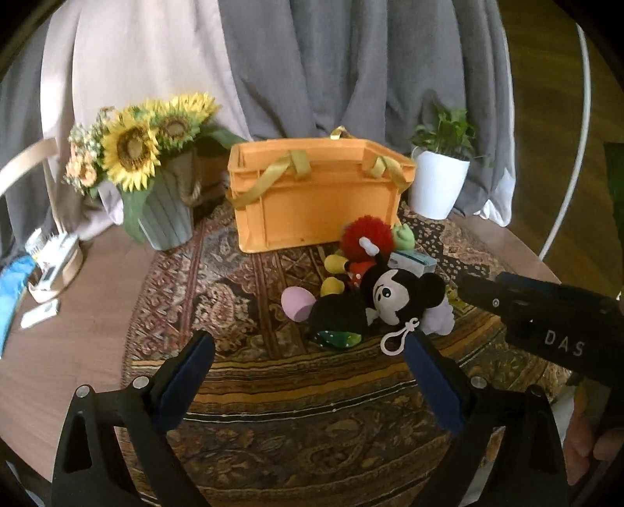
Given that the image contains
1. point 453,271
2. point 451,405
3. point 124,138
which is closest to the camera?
point 451,405

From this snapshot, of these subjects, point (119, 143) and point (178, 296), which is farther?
point (178, 296)

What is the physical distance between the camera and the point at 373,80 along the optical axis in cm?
37.0

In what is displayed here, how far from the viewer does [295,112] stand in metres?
0.425

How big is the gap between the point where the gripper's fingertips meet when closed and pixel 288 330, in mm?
146

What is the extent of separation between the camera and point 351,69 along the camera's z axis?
14.85 inches

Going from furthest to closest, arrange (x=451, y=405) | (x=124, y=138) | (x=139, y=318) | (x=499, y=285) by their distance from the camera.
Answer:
(x=139, y=318), (x=124, y=138), (x=499, y=285), (x=451, y=405)

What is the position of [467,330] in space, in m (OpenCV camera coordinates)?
(0.211, 0.087, 0.261)

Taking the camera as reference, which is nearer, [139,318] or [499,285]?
[499,285]

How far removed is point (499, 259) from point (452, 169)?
0.695 feet

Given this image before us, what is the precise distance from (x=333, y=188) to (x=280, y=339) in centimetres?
22.2

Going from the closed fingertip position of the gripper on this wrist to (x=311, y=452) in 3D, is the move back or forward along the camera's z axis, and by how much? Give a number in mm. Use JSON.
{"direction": "forward", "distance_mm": 33}

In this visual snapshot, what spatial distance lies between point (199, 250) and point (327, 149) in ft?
1.046

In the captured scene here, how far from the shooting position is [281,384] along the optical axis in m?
0.217

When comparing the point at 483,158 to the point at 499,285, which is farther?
the point at 483,158

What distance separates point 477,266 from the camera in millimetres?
363

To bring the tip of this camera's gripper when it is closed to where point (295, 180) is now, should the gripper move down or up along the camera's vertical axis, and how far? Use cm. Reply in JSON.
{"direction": "up", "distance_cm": 15.0}

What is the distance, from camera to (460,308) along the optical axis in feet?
0.952

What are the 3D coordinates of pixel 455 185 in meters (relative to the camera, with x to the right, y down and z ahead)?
(0.317, -0.172, 0.428)

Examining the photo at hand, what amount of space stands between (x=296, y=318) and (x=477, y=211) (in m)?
0.581

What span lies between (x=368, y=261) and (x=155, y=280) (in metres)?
0.322

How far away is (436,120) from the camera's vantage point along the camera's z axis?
45.5 centimetres

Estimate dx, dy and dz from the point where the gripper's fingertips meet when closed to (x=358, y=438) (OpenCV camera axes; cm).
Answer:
(4.5, 12.3, 4.3)

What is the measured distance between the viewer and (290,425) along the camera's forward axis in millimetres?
184

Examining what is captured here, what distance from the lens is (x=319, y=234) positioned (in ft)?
1.280

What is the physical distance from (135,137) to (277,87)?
304mm

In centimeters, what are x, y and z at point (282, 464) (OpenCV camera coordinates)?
(-2.4, 17.4, 15.4)
